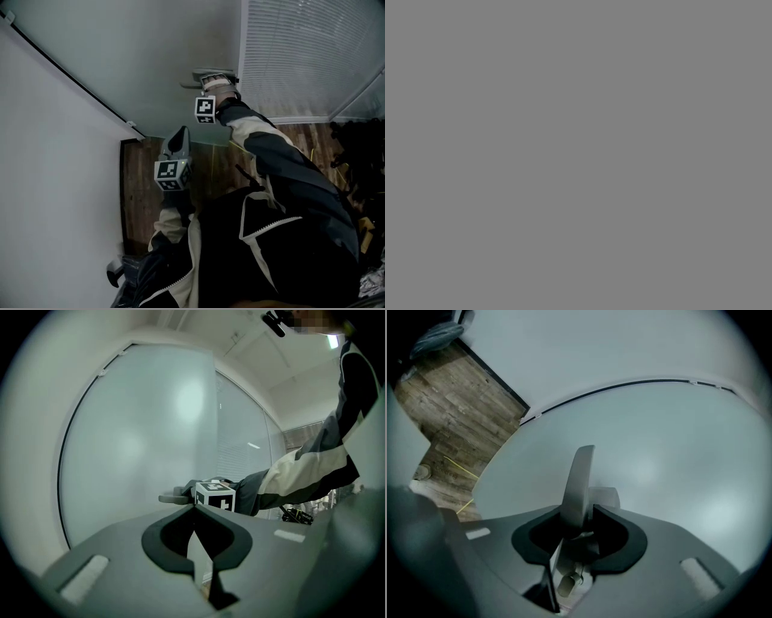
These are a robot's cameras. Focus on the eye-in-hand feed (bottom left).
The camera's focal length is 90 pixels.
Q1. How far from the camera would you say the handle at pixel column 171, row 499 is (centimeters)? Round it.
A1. 28 centimeters

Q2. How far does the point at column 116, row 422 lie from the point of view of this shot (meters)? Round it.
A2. 0.38 meters

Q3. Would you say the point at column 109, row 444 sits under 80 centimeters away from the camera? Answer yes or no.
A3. Yes

